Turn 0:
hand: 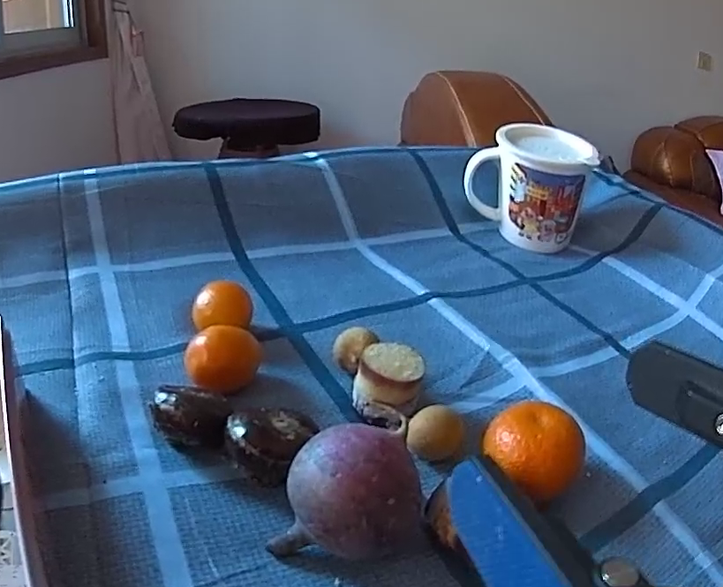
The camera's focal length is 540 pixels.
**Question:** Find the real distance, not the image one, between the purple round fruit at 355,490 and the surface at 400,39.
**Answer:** 247.8cm

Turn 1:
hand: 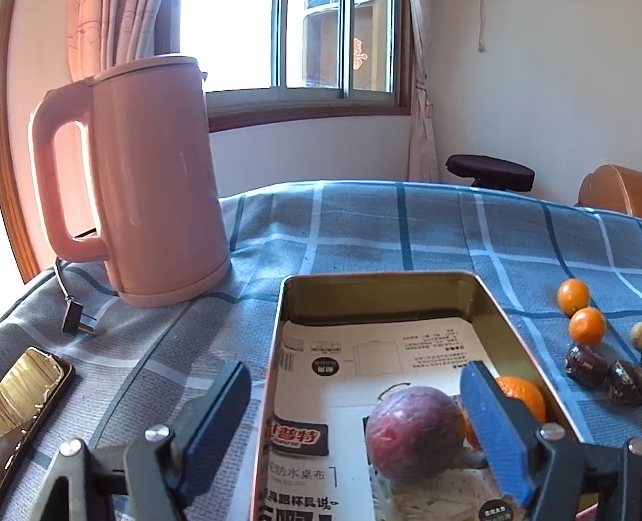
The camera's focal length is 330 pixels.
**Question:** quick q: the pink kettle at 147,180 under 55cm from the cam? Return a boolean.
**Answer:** true

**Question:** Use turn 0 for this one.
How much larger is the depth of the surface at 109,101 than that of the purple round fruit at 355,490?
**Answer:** 197.0cm

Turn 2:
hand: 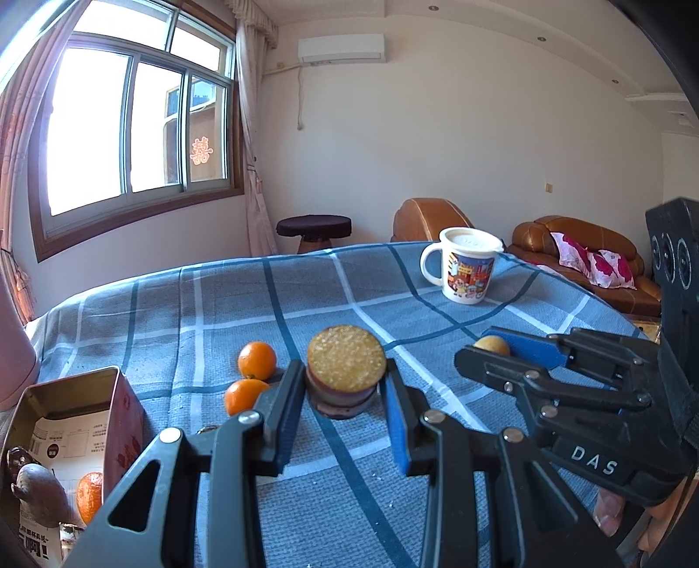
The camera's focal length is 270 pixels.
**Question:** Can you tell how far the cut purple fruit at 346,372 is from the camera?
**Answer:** 10.3cm

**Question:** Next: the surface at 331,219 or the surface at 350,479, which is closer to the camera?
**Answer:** the surface at 350,479

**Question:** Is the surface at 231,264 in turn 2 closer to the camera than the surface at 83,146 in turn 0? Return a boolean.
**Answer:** true

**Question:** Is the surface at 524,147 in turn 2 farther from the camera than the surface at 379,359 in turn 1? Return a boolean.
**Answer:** true

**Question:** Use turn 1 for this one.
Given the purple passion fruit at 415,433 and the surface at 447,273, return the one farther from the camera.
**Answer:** the surface at 447,273

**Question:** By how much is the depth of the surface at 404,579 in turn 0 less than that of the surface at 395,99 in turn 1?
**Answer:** 190.9cm

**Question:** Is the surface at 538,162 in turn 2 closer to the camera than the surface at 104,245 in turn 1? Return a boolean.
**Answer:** false

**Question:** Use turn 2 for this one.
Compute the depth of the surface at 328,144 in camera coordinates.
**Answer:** 214.8cm

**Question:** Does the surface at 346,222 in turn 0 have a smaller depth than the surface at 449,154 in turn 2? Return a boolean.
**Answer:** true

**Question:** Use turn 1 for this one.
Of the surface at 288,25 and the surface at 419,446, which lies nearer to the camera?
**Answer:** the surface at 419,446

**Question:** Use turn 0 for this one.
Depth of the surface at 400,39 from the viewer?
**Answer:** 231.2cm

